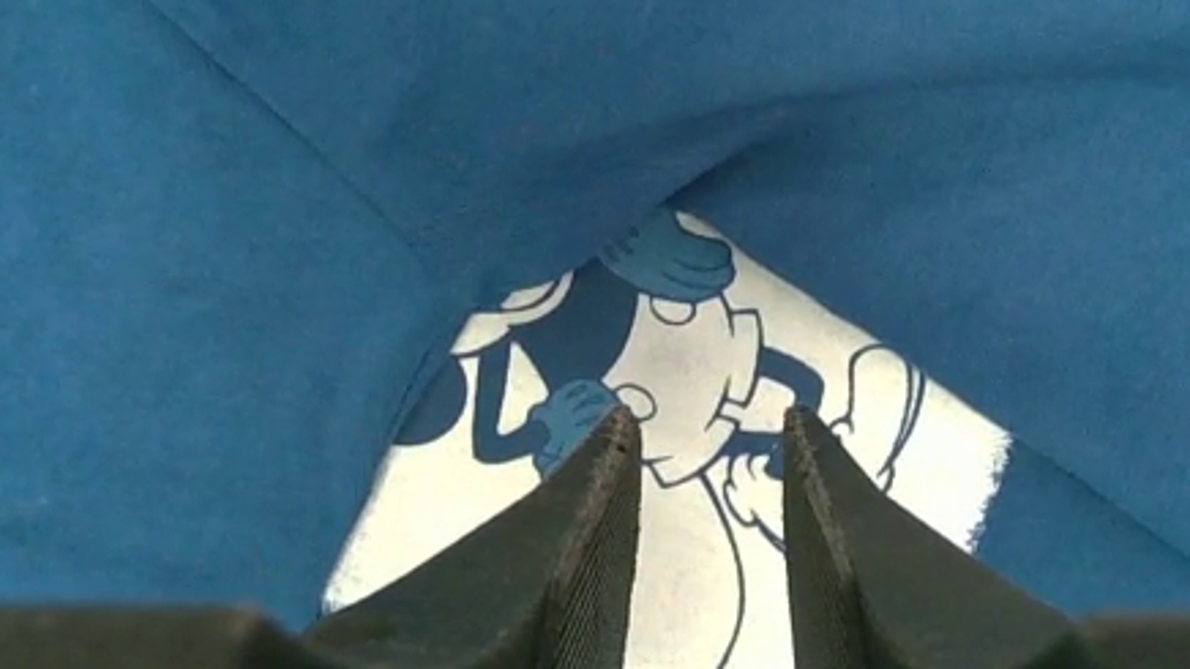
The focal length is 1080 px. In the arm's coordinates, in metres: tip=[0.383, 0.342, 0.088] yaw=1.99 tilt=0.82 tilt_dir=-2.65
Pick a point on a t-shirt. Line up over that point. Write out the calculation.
T-shirt: pixel (315, 9)
Going straight down, the gripper lands at: (741, 369)
Error right in the image: about -0.083 m
Error up in the image: about 0.071 m
Image right, in the arm's axes = (cos(yaw), sin(yaw)) = (cos(1.99), sin(1.99)) = (-0.407, 0.913)
Image up, in the arm's axes = (-sin(yaw), cos(yaw)) = (-0.913, -0.407)
Move = error right * image right + error up * image up = -0.083 * (-0.407, 0.913) + 0.071 * (-0.913, -0.407) = (-0.031, -0.105) m
Goal = tip + move = (0.383, 0.342) + (-0.031, -0.105) = (0.352, 0.237) m
Length of the move = sqrt((-0.031)^2 + (-0.105)^2) = 0.109 m
Lined up to begin with (within 0.02 m)? 0.109 >= 0.02, so no
